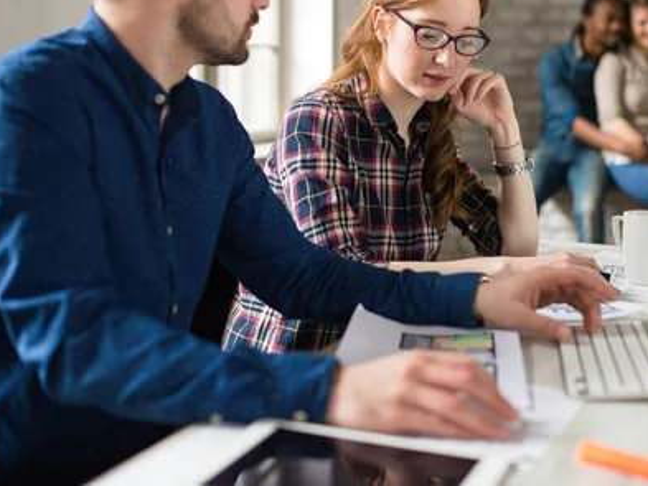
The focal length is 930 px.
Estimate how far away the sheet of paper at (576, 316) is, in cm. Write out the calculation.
Edges: (539, 313), (643, 308)
Real span ≈ 13.6 cm
Apparent span = √((643 − 539)² + (313 − 308)²) = 104 px
Distance = focal length × real span ÷ apparent span = 930 × 13.6 ÷ 104 = 121.6 cm
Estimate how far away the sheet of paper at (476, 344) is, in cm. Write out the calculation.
Edges: (338, 344), (531, 395)
Real span ≈ 21.7 cm
Apparent span = √((531 − 338)² + (395 − 344)²) = 200 px
Distance = focal length × real span ÷ apparent span = 930 × 21.7 ÷ 200 = 100.9 cm
